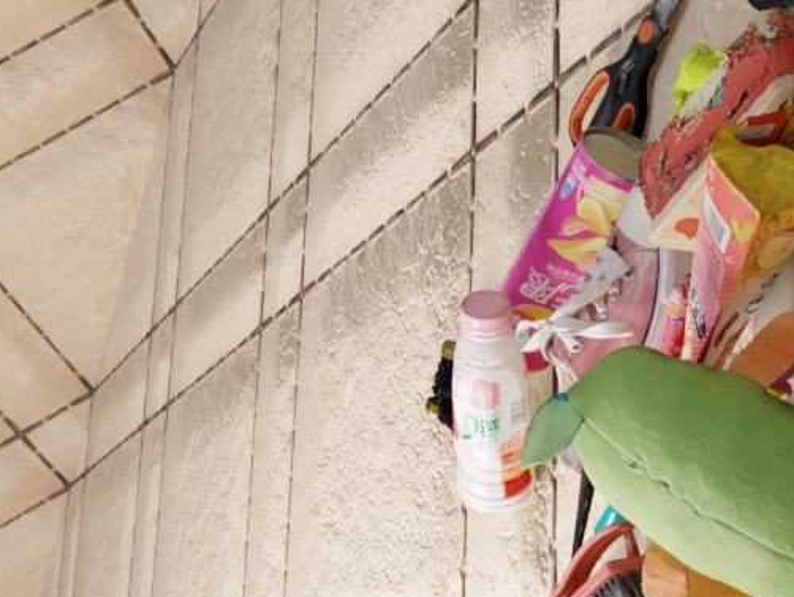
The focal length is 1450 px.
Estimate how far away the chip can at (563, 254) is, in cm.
115.9
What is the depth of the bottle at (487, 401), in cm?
116.9
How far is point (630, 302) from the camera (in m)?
1.029
